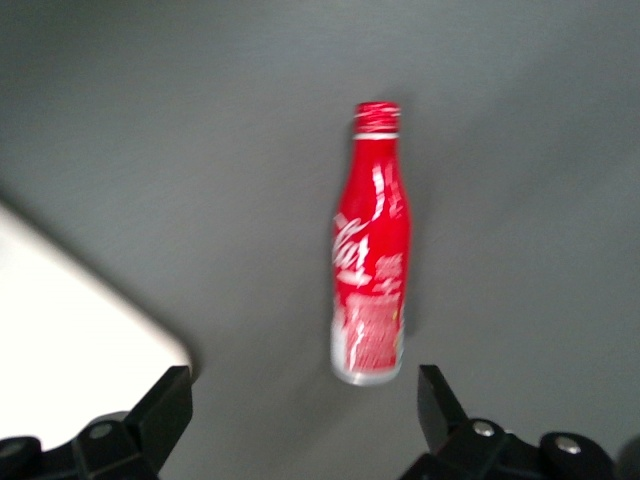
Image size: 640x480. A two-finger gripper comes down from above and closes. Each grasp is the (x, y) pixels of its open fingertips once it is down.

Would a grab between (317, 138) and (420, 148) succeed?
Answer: No

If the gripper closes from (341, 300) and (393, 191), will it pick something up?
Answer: No

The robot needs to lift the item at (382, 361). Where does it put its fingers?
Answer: [[316, 243], [417, 244]]

